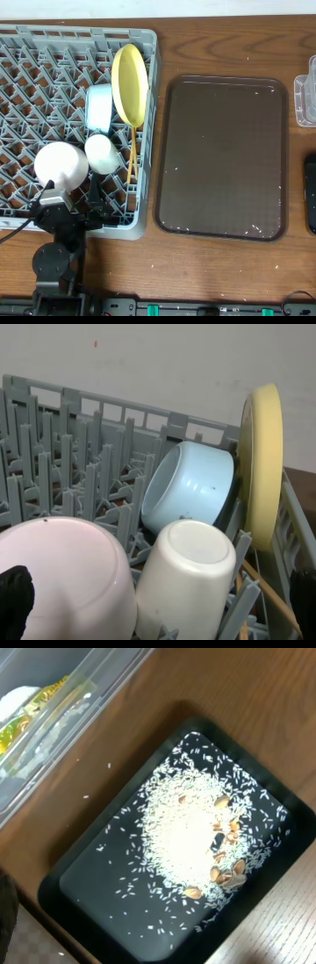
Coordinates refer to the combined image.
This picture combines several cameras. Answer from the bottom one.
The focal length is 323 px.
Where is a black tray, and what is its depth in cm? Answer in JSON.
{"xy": [93, 896], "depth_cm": 37.9}
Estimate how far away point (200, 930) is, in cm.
37.4
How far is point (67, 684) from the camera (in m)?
0.30
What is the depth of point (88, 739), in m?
0.38
